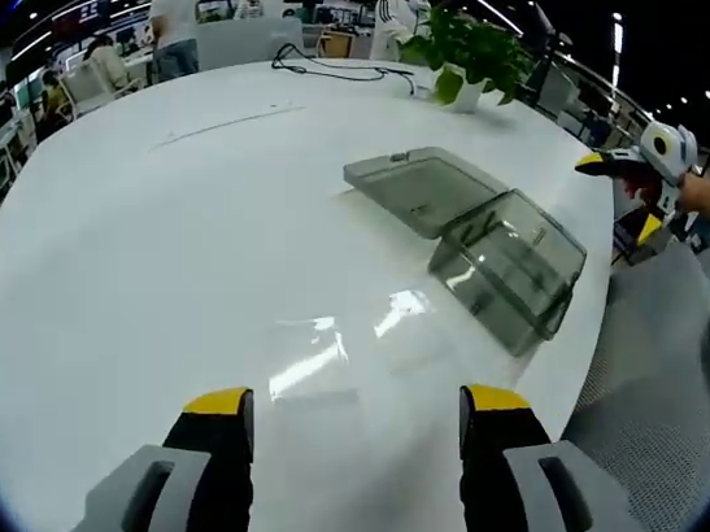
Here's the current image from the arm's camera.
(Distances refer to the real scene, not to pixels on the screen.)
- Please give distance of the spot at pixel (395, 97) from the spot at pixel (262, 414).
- 67.1 cm
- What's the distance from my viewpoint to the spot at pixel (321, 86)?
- 54.9 cm
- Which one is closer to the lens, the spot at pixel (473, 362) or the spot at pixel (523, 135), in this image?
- The spot at pixel (473, 362)
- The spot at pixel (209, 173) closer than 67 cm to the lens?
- Yes
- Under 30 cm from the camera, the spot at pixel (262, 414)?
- Yes
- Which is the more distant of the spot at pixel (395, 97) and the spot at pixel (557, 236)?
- The spot at pixel (395, 97)
